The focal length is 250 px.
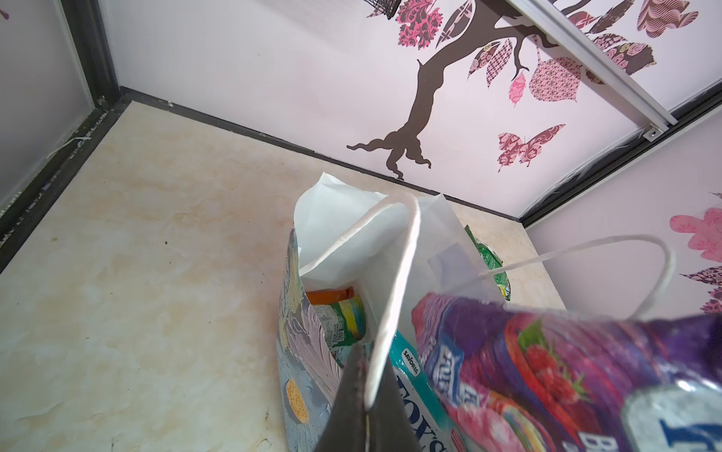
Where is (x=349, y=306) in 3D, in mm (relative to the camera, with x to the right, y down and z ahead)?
(-23, 124, 366)

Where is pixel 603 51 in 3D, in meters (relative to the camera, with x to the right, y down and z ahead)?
(0.492, -0.316, 0.518)

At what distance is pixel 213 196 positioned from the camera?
423mm

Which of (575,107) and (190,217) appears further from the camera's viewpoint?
(575,107)

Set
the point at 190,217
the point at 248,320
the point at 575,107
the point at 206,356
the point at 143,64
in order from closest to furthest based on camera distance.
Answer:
the point at 206,356 < the point at 248,320 < the point at 190,217 < the point at 143,64 < the point at 575,107

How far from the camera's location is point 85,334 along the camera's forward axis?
0.890ft

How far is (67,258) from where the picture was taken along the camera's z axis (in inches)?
11.67

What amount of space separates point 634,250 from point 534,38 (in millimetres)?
606

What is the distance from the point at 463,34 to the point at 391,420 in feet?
1.91

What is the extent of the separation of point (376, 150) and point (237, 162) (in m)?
0.33

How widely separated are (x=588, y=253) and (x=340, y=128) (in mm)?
818

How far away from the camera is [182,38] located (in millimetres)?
425

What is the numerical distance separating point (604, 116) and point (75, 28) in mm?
1090

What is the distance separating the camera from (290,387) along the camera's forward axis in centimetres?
25.5

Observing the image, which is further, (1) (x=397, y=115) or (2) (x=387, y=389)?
(1) (x=397, y=115)

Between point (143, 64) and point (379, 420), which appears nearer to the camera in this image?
point (379, 420)

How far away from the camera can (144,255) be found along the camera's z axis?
1.094 ft

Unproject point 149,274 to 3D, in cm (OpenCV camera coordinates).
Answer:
(-27.9, 7.1, 32.4)

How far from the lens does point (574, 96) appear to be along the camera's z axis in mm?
604

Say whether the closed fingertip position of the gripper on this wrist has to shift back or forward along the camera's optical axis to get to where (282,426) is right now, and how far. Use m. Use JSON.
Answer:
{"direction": "forward", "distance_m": 0.211}

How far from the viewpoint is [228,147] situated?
48.8 cm

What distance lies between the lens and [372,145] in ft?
2.10

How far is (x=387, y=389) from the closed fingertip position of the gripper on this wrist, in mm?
26

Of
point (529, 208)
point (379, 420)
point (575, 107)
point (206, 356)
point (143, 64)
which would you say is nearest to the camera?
point (379, 420)

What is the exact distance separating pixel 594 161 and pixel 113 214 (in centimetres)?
114.9

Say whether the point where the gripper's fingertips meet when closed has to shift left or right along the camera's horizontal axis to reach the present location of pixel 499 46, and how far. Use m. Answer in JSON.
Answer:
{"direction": "right", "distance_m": 0.268}

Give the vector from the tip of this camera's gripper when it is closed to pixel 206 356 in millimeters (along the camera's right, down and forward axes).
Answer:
(-193, 110, 213)
